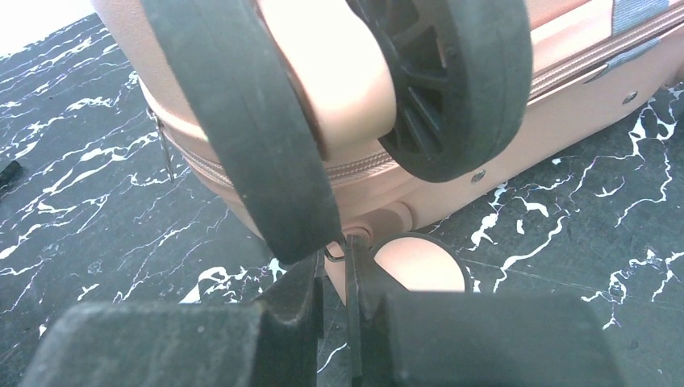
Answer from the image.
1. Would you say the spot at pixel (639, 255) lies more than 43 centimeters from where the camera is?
no
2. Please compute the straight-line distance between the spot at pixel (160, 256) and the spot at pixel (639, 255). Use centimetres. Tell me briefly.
~32.5 centimeters
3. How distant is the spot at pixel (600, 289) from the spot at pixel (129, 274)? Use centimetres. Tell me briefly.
Just about 31.6 centimeters.
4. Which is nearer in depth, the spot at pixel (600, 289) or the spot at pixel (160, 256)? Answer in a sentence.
It looks like the spot at pixel (600, 289) is nearer.
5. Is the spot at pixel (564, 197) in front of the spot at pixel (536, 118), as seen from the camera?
no
